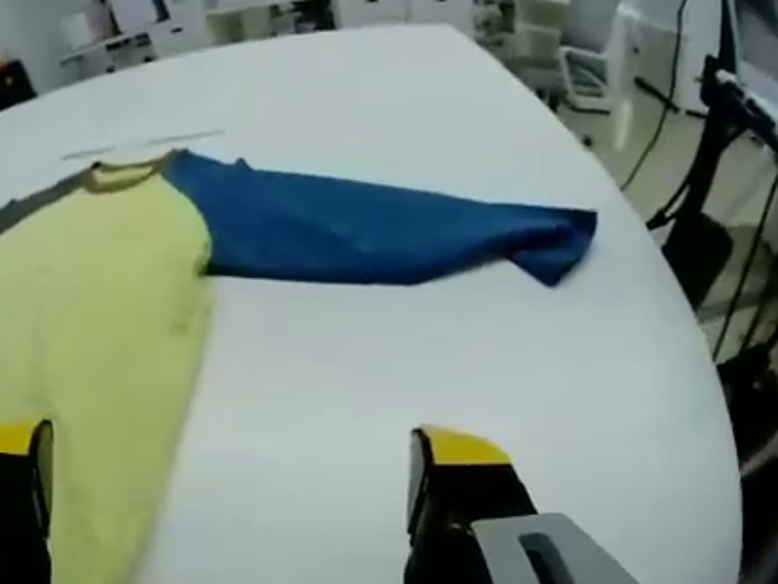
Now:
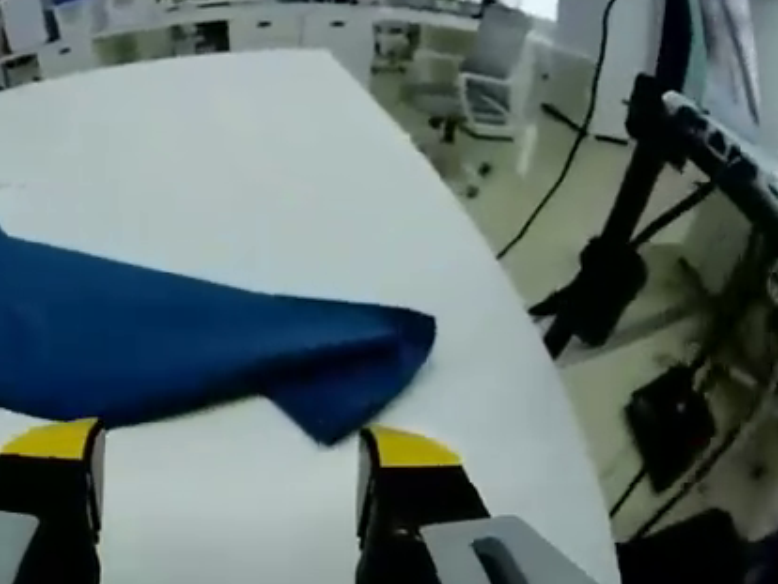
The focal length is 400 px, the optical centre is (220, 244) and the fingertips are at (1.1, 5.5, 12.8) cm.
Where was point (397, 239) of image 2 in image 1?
[551, 169]
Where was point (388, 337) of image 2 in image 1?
[565, 225]
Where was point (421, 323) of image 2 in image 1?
[586, 217]
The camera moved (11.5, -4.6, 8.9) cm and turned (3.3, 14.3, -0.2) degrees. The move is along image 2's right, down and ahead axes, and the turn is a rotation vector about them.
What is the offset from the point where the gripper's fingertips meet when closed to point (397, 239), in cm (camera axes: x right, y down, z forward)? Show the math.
Same point in image 1: (551, 169)
Lens distortion: too large to triangulate
Depth by eye ≈ 25.8 cm
Right of the camera ≈ 12.3 cm
Down from the camera ≈ -0.4 cm
Offset = (right, down, depth) - fingertips = (12.3, -0.4, 25.8) - (1.1, 5.5, 12.8) = (11.2, -5.9, 13.0) cm
Between the fingers? no
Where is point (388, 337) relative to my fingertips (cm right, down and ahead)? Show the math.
Same point in image 1: (565, 225)
Lens distortion: too large to triangulate
Depth by eye ≈ 18.5 cm
Right of the camera ≈ 8.4 cm
Down from the camera ≈ 4.7 cm
Offset = (right, down, depth) - fingertips = (8.4, 4.7, 18.5) - (1.1, 5.5, 12.8) = (7.3, -0.8, 5.7) cm
Between the fingers? no
